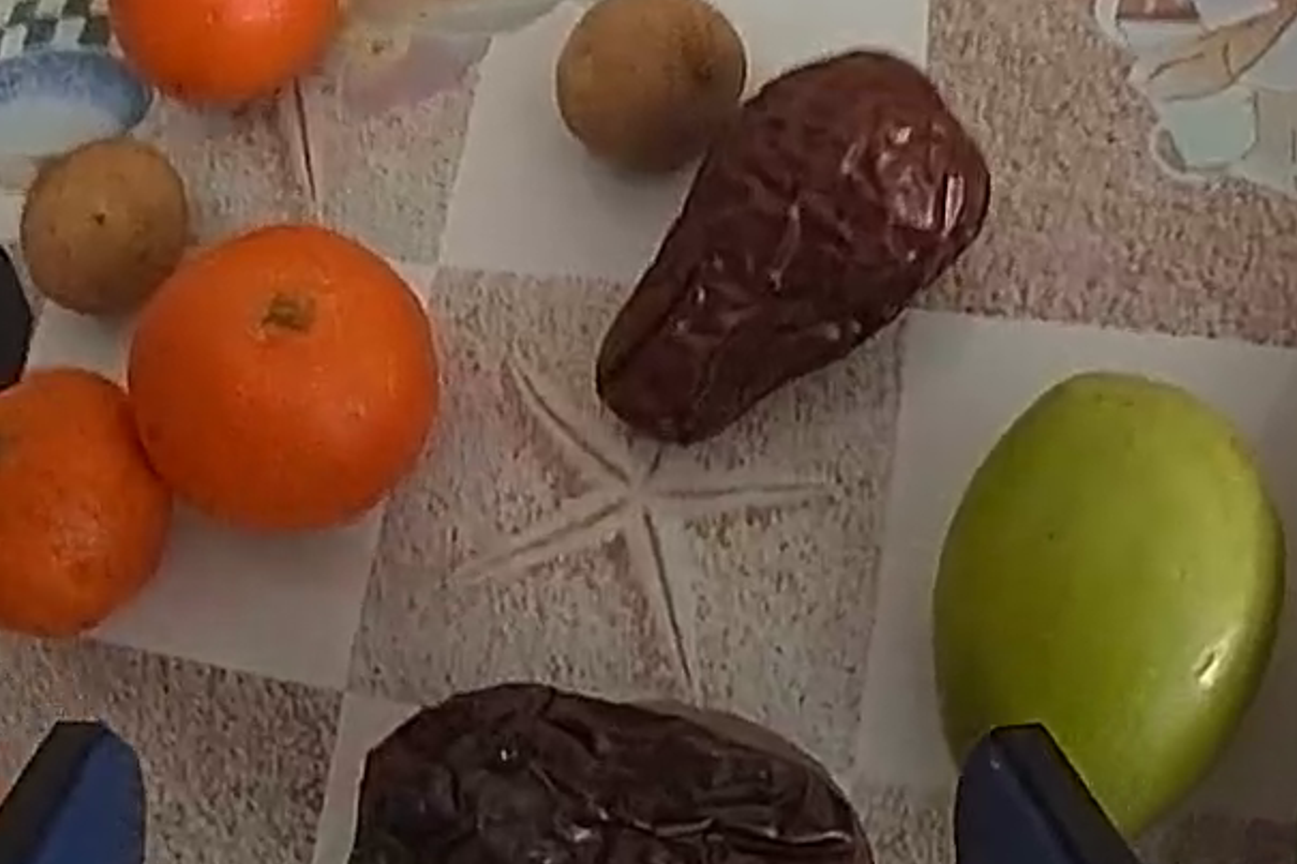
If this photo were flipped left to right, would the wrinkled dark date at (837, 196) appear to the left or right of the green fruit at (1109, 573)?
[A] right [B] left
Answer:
[A]
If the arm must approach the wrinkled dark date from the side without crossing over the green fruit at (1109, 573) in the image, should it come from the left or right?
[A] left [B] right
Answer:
[A]
